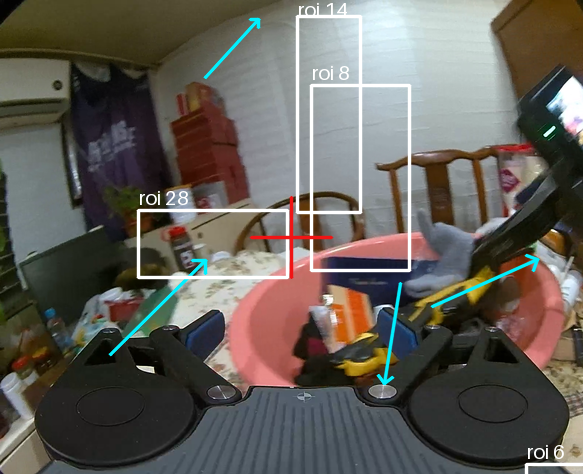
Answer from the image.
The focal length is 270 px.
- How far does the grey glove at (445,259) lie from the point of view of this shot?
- ~11.9 in
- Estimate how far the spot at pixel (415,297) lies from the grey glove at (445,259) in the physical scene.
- ~2.5 in
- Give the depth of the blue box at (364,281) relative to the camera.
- ~12.5 in
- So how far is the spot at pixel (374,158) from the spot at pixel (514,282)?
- ~50.5 in
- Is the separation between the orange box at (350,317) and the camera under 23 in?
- yes
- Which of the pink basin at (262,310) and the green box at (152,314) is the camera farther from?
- the green box
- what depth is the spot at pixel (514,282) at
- ~9.1 in
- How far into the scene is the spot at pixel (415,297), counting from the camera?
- ~11.9 in
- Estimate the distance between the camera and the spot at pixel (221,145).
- ~57.1 in
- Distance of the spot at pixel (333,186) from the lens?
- ~60.5 in
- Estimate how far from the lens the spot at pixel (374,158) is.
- ~55.4 in
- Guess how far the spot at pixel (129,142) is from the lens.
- ~55.0 in
